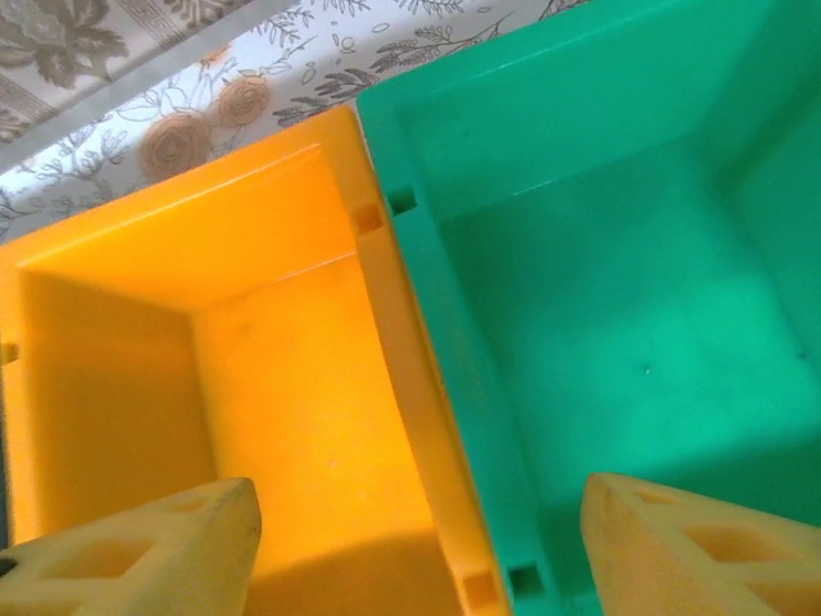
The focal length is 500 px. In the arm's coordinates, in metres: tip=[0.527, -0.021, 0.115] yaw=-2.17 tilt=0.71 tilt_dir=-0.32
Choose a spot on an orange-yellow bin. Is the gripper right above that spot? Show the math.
Orange-yellow bin: pixel (189, 330)
Where the gripper would land: (438, 487)
Offset right in the image ≈ -0.121 m
Offset up in the image ≈ 0.055 m
Image right, in the arm's axes = (cos(yaw), sin(yaw)) = (cos(-2.17), sin(-2.17)) = (-0.564, -0.826)
Image up, in the arm's axes = (-sin(yaw), cos(yaw)) = (0.826, -0.564)
Move = offset right × image right + offset up × image up = -0.121 × (-0.564, -0.826) + 0.055 × (0.826, -0.564) = (0.114, 0.069) m
Target = tip + move = (0.527, -0.021) + (0.114, 0.069) = (0.641, 0.048) m
Length of the move = √(0.114² + 0.069²) = 0.133 m
Lined up (within 0.02 m)? 0.133 ≥ 0.02, so no
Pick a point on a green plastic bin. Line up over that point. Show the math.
Green plastic bin: pixel (599, 176)
Where the gripper would land: (438, 487)
Offset right in the image ≈ 0.052 m
Offset up in the image ≈ 0.105 m
Image right, in the arm's axes = (cos(yaw), sin(yaw)) = (cos(-2.17), sin(-2.17)) = (-0.564, -0.826)
Image up, in the arm's axes = (-sin(yaw), cos(yaw)) = (0.826, -0.564)
Move = offset right × image right + offset up × image up = 0.052 × (-0.564, -0.826) + 0.105 × (0.826, -0.564) = (0.057, -0.102) m
Target = tip + move = (0.527, -0.021) + (0.057, -0.102) = (0.584, -0.123) m
Length of the move = √(0.057² + (-0.102)²) = 0.117 m
Lined up to begin with (within 0.02 m)? 0.117 ≥ 0.02, so no
